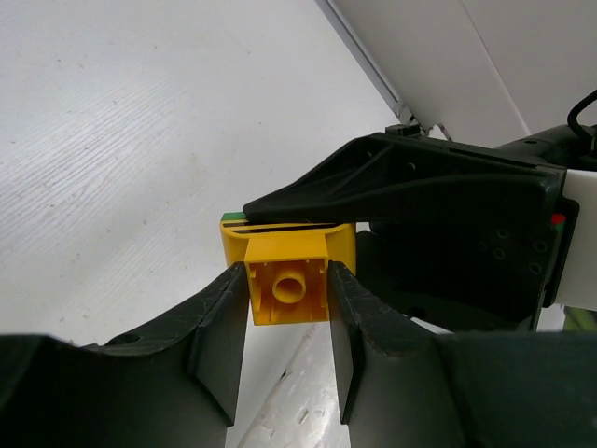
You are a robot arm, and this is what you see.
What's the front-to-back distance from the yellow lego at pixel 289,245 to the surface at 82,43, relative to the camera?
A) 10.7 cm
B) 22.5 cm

B

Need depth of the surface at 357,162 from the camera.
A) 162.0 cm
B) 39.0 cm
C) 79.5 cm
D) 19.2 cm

D

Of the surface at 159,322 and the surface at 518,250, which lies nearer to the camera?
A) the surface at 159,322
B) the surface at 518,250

A

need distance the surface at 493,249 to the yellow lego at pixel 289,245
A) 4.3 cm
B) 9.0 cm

B

